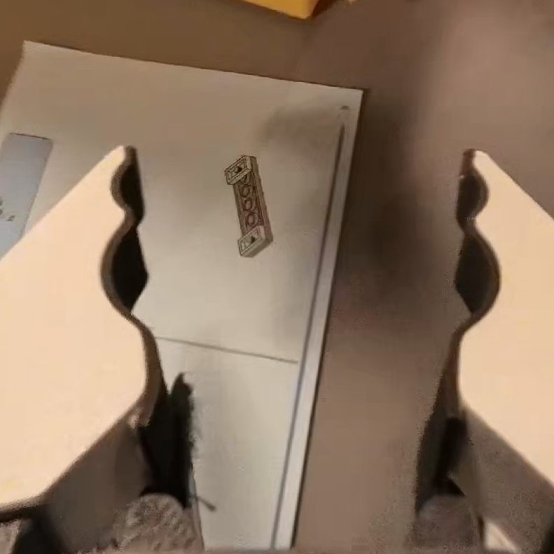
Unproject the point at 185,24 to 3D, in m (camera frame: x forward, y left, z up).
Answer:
(0.206, 0.034, 0.097)

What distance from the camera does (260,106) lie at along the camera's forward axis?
0.644ft

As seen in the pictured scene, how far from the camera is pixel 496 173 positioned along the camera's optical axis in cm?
11.6

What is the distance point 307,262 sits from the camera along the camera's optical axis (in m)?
0.18

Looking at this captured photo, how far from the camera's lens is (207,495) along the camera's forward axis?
171 millimetres

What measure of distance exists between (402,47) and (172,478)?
164 millimetres

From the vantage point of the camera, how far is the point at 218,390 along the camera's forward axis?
177 millimetres

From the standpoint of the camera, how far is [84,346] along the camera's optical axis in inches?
3.26

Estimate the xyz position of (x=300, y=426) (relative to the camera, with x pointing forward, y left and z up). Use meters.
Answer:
(0.173, -0.007, -0.042)

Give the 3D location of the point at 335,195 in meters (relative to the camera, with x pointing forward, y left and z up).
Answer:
(0.188, -0.020, 0.029)

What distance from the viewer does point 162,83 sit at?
201 millimetres

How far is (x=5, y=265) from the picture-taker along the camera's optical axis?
9.7 cm

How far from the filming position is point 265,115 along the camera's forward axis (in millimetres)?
195
